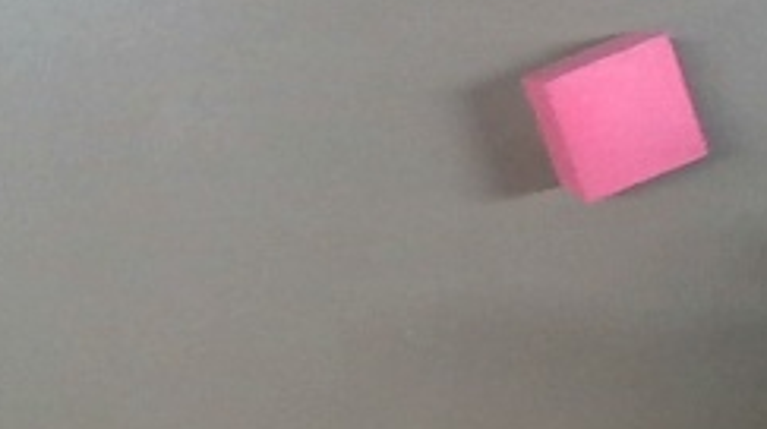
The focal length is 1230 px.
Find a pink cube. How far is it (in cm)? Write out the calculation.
Position in the image: (617, 108)
Edge pixels: (548, 142), (685, 87)
Size in the image = √((685 − 548)² + (142 − 87)²) = 148 px
True size ≈ 6.6 cm
Distance from the camera = focal length × true size ÷ size in the image = 1230 × 6.6 ÷ 148 = 54.9 cm
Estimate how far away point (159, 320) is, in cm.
62.4
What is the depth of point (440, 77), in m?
0.604
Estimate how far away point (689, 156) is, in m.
0.554
